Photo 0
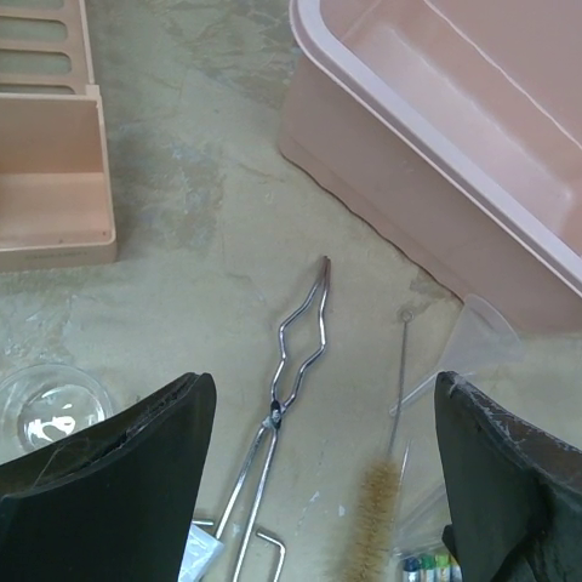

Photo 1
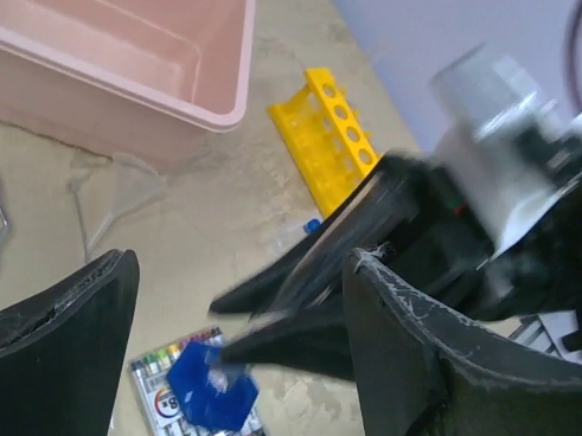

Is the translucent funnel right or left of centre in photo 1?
left

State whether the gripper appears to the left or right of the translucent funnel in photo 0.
left

